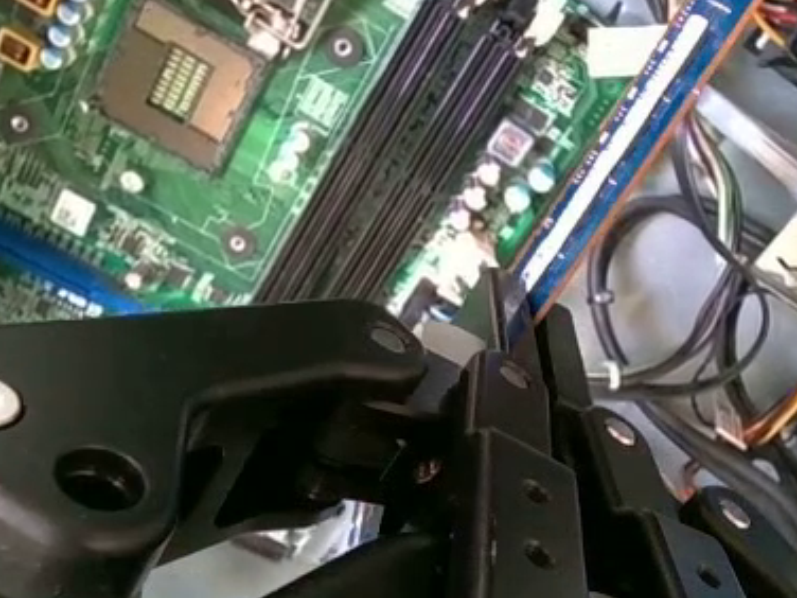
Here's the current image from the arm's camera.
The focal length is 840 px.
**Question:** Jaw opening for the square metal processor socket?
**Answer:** 1.7 inches.

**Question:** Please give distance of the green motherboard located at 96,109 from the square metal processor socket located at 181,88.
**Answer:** 1.1 inches.

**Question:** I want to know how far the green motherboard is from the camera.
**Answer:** 10.3 inches.

